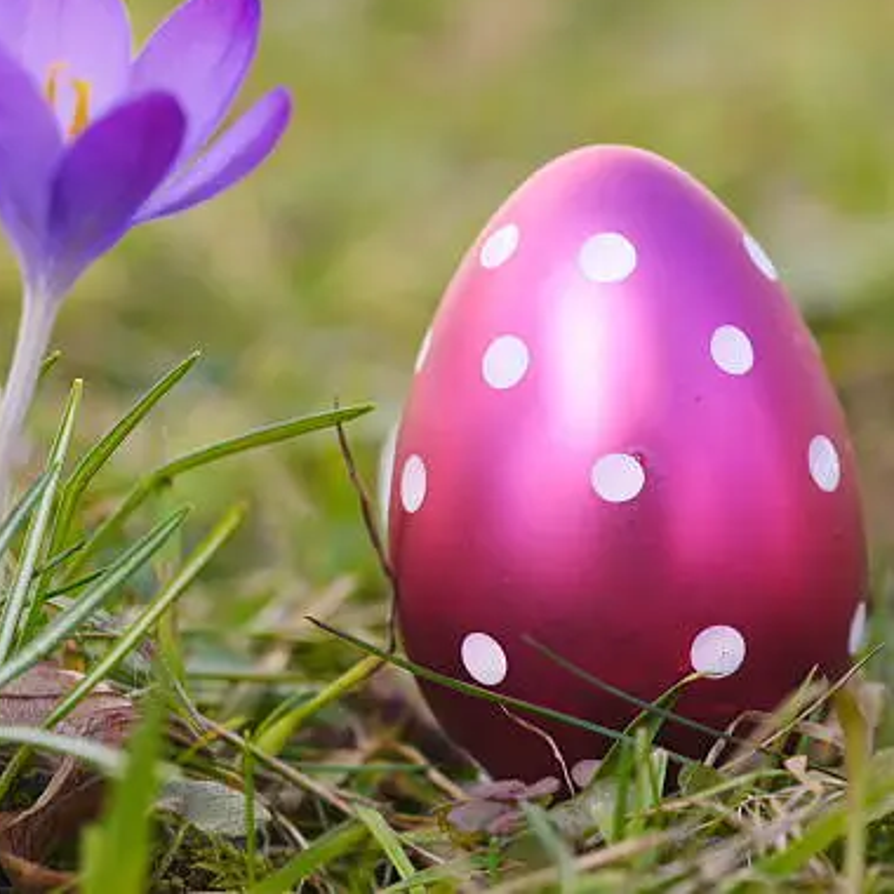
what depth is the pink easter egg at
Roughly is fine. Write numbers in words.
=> two hundred eighty-one millimetres
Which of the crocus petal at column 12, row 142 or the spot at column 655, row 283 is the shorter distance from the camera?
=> the crocus petal at column 12, row 142
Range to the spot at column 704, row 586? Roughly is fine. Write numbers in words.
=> two hundred eighty millimetres
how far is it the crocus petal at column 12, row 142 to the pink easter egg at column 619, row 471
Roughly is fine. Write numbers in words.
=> seventy-five millimetres
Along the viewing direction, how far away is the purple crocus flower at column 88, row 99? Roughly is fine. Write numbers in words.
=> two hundred sixty-nine millimetres
